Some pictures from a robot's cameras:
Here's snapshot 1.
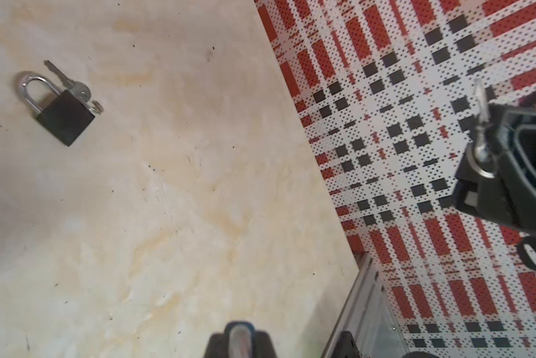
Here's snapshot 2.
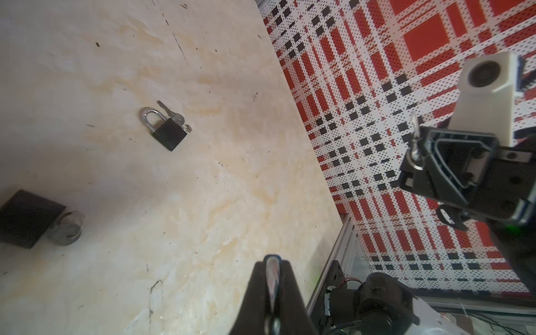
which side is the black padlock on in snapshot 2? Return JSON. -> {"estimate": "left"}
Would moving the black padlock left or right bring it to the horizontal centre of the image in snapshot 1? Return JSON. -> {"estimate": "right"}
